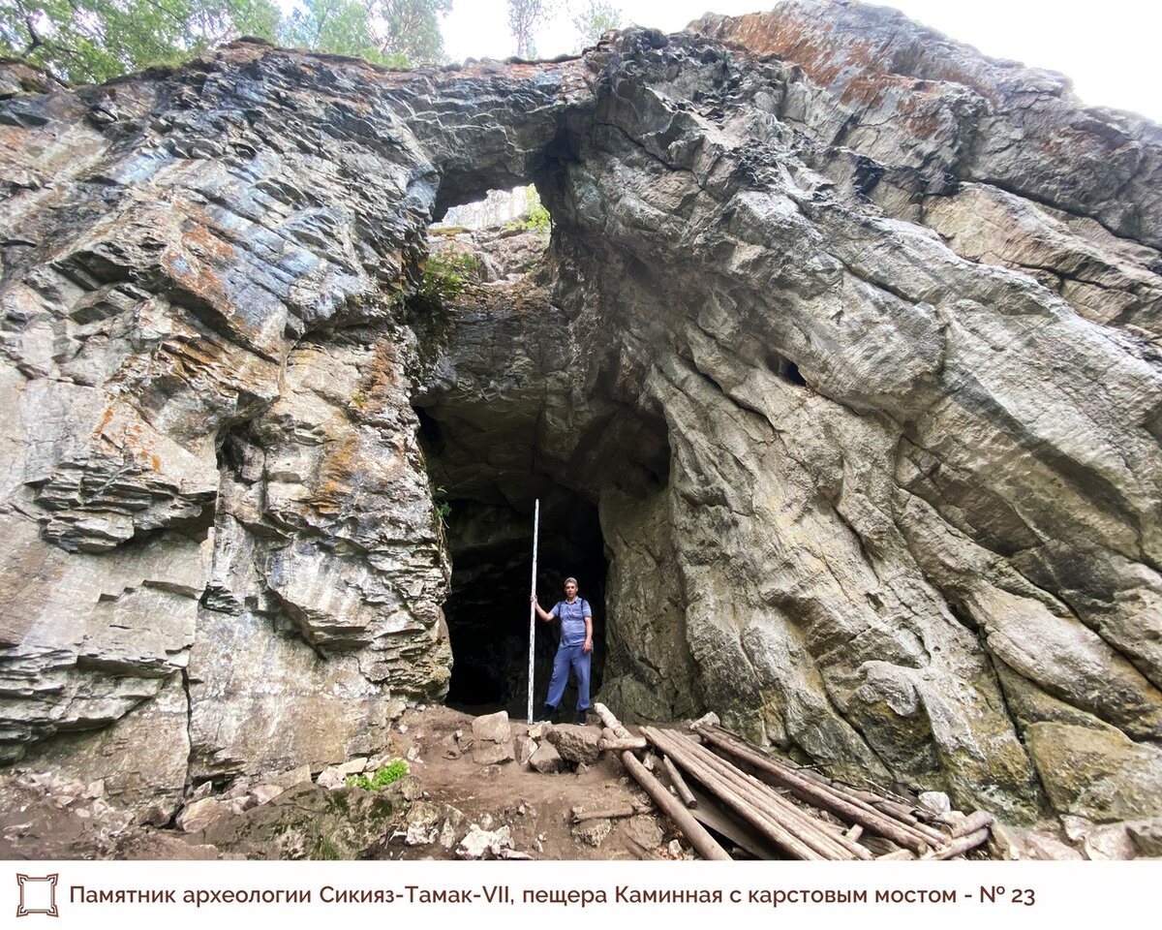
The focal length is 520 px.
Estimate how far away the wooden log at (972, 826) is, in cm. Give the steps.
Edge pixels: (952, 833), (993, 819)
True span ≈ 40.6 cm
Span in pixels = sqrt((993 - 952)^2 + (833 - 819)^2) = 43 px
Distance from the camera = focal length * true span / span in pixels = 520 * 40.6 / 43 = 491.0 cm
